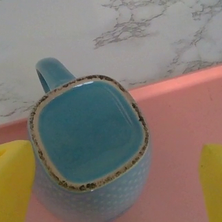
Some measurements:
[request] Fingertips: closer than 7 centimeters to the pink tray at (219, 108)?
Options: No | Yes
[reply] No
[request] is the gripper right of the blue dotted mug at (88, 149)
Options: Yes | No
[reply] Yes
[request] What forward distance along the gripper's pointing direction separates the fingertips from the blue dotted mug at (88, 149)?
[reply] 1.6 centimeters.
